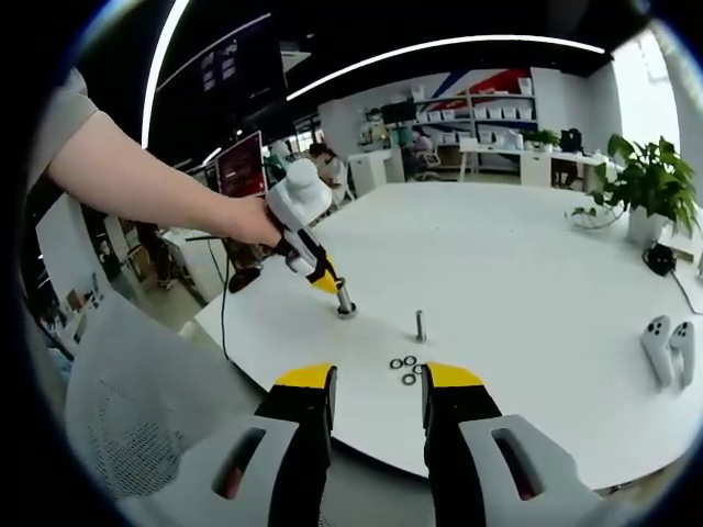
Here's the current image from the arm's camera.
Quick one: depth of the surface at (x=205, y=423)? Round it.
approximately 24cm

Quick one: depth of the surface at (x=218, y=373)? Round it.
approximately 34cm

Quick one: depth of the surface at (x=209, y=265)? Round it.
approximately 178cm

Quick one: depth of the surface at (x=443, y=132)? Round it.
approximately 475cm

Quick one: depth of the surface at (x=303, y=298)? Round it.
approximately 50cm

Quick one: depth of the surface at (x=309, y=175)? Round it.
approximately 26cm

